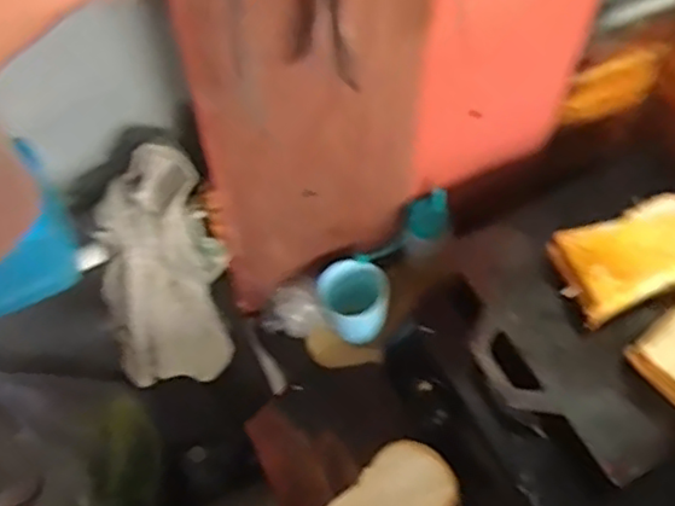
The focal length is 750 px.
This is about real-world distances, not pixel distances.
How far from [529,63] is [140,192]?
1.347 ft

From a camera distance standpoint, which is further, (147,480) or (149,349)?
(147,480)

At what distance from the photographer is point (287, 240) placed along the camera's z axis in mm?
864

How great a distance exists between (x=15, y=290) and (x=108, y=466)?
0.409 meters

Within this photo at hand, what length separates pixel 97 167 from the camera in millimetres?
817

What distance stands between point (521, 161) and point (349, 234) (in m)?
0.217

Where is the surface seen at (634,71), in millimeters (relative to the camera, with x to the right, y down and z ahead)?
(346, -209, 878)

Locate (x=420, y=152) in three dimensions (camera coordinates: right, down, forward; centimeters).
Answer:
(8.9, -10.5, 80.4)

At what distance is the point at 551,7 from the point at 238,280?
0.454 metres

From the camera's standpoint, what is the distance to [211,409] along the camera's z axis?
4.729 feet

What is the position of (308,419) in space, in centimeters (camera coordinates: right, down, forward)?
(-3.4, 19.8, 87.9)

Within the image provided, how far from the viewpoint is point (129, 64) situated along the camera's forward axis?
2.380 ft

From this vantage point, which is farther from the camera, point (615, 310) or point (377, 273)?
point (377, 273)

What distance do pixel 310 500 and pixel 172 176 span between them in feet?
1.237

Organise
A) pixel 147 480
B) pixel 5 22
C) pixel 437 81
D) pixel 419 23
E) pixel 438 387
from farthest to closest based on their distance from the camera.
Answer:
1. pixel 147 480
2. pixel 438 387
3. pixel 437 81
4. pixel 419 23
5. pixel 5 22

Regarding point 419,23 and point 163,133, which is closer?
point 419,23

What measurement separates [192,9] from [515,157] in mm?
470

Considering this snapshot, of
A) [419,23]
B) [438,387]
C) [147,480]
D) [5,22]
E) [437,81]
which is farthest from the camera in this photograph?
[147,480]

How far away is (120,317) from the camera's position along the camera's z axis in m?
0.820

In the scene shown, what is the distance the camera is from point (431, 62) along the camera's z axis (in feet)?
2.318

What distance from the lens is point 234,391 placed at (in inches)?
56.74

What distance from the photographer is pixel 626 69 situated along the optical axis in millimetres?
869

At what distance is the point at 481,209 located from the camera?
2.731 feet
